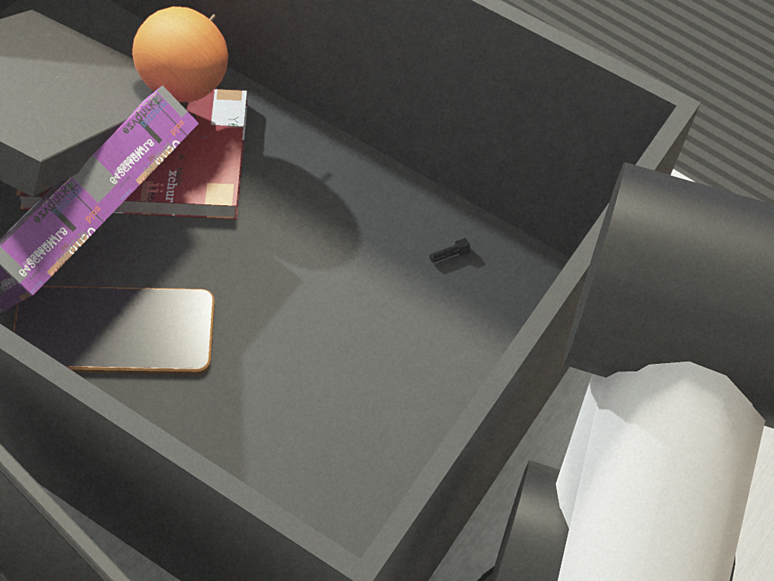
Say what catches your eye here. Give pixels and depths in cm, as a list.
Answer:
- bolt [450, 251]: 103.6 cm
- phone [120, 328]: 98.2 cm

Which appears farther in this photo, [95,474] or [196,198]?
[196,198]

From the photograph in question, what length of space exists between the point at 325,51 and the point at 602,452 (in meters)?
0.498

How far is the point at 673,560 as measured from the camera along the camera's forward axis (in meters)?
0.625

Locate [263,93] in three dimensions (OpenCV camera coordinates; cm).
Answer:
(-10.6, -17.0, 112.0)

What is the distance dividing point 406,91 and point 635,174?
0.399 metres

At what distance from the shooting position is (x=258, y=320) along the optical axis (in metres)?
1.003

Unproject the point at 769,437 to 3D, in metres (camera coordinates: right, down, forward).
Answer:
(0.288, 0.111, 0.980)

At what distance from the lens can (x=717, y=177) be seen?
2.046 m

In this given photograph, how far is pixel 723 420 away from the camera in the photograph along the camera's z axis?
62.5 centimetres

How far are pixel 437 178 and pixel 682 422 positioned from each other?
1.601ft

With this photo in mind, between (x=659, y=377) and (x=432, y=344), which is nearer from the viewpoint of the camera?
(x=659, y=377)

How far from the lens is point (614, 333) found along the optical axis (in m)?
0.625

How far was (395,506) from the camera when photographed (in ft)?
3.051

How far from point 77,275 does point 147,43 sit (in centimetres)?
18.8

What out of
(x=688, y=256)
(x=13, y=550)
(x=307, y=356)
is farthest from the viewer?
(x=307, y=356)

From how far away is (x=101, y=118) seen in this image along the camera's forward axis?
95.5 centimetres

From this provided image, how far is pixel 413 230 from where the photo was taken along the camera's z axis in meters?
1.055
